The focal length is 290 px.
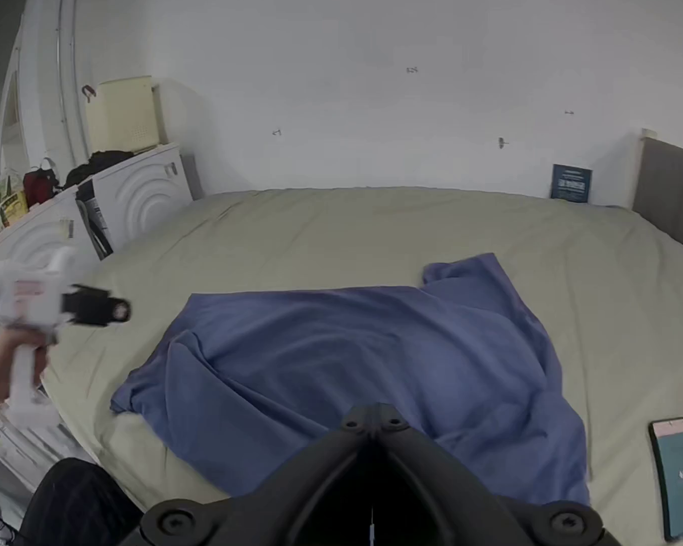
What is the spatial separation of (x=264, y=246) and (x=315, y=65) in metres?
0.862

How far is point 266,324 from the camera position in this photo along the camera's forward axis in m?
0.434

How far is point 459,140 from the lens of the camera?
97.3 centimetres

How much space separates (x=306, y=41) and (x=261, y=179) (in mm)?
715

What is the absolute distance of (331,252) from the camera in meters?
0.640

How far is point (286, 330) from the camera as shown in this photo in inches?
16.62

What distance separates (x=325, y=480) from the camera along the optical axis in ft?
0.200

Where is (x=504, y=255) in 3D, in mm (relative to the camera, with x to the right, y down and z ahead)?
(336, -39, 527)

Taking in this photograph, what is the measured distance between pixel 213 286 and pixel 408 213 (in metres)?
0.552

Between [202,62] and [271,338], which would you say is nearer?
[271,338]

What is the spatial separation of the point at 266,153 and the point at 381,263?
1054 millimetres

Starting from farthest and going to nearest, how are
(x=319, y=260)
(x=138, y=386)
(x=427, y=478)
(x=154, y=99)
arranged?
(x=154, y=99) > (x=319, y=260) > (x=138, y=386) > (x=427, y=478)

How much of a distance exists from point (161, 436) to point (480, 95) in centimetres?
128.2

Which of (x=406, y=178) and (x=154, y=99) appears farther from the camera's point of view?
(x=154, y=99)

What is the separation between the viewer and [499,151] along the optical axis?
0.930 metres

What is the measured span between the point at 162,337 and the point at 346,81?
110.9cm

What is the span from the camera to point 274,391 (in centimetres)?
33.3

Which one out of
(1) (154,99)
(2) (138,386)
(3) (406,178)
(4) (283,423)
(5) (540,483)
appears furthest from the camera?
(1) (154,99)

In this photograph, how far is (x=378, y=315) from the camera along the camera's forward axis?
41.8cm

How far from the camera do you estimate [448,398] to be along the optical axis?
28.5cm

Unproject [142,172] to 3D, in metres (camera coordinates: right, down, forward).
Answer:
(-1.002, -0.508, 1.164)

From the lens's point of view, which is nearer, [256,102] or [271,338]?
[271,338]

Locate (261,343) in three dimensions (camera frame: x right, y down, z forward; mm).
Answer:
(-121, 104, 409)
